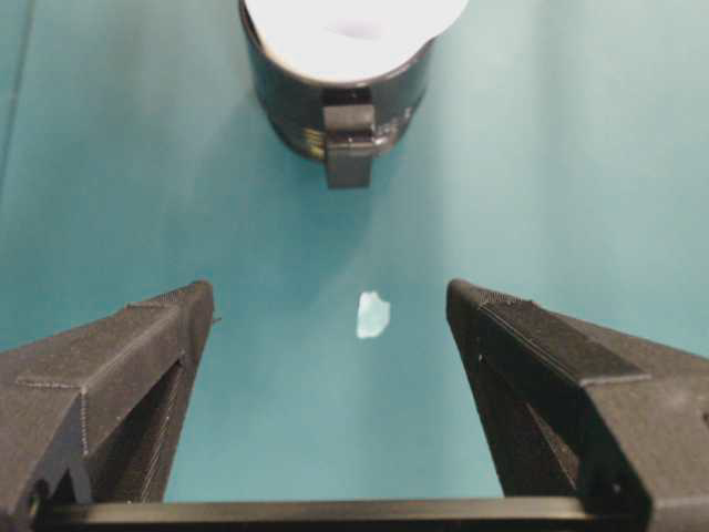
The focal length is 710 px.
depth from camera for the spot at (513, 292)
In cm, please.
28 cm
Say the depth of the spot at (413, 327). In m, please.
0.28 m
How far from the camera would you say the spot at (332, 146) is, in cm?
23 cm
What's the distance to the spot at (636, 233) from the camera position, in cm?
29 cm
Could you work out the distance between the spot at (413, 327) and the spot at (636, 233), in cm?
10 cm
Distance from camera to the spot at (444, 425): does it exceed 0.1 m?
yes
